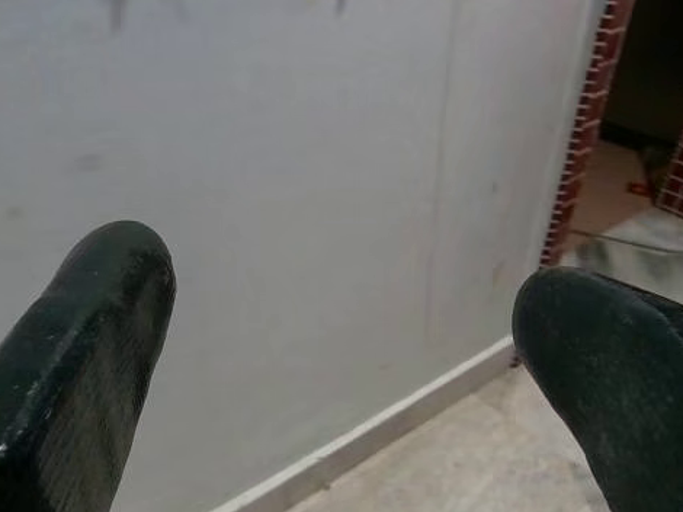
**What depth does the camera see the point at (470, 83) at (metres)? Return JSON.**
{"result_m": 0.810}

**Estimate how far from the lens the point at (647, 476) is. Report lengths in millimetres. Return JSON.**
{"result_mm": 75}

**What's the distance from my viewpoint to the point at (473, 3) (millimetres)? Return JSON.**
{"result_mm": 747}

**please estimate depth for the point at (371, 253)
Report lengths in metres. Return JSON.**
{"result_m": 0.840}

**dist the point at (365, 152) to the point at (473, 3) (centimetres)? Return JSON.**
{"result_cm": 23.1}

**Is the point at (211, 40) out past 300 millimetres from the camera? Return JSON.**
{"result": true}

